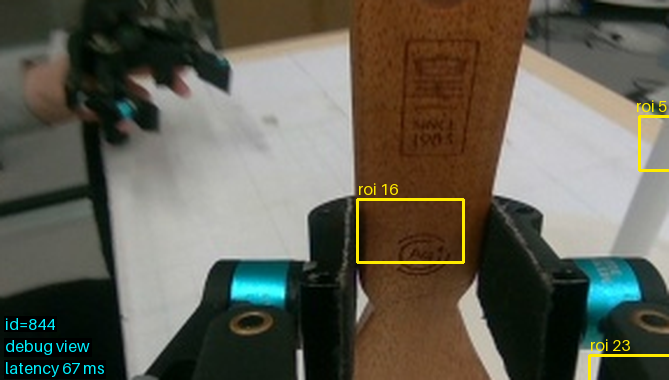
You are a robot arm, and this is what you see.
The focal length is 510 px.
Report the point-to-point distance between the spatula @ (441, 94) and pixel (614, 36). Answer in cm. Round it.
around 275 centimeters
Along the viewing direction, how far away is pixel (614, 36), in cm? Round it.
around 238 centimeters
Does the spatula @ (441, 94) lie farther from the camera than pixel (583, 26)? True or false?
false
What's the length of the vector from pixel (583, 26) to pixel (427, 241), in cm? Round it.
around 281 centimeters
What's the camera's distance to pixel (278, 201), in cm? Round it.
around 45 centimeters
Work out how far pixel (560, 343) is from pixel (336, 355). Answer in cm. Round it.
around 3 centimeters
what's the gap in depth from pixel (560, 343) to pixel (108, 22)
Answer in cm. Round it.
around 37 centimeters
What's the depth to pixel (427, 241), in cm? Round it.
around 9 centimeters
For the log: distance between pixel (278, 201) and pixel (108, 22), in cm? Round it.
around 20 centimeters
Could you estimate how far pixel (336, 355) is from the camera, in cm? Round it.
around 7 centimeters
